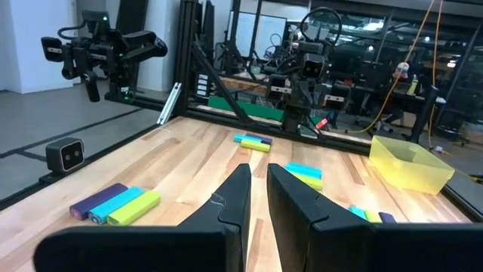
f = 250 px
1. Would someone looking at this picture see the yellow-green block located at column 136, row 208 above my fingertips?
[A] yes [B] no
B
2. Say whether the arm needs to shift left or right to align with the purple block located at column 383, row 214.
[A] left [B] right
B
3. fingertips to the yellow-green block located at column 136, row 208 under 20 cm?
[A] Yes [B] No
B
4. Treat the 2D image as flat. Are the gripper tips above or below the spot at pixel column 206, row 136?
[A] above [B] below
B
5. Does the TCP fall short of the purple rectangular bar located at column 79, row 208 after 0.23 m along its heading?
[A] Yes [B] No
B
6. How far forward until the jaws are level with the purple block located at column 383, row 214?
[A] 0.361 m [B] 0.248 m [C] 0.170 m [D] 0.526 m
B
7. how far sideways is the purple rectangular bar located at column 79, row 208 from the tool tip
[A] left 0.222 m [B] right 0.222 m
A
